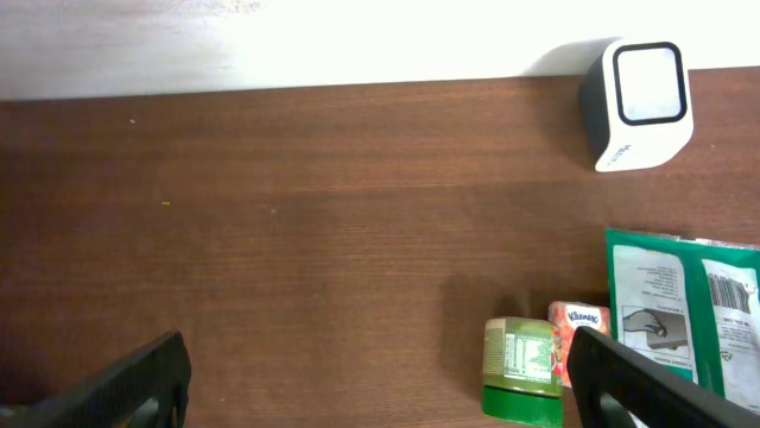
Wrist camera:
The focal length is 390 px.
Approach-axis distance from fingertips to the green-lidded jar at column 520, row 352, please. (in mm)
About 170 mm
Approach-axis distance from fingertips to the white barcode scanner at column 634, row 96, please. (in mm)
About 342 mm
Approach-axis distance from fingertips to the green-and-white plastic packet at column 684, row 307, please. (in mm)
About 207 mm
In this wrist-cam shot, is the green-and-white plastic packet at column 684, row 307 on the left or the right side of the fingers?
Right
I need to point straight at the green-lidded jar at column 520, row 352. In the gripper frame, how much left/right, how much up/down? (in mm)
Right 118 mm, then down 175 mm
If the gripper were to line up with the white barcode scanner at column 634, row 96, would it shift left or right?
Right
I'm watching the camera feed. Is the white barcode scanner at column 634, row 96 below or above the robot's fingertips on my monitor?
Above
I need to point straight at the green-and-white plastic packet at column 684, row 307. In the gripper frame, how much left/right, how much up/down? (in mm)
Right 278 mm, then down 158 mm
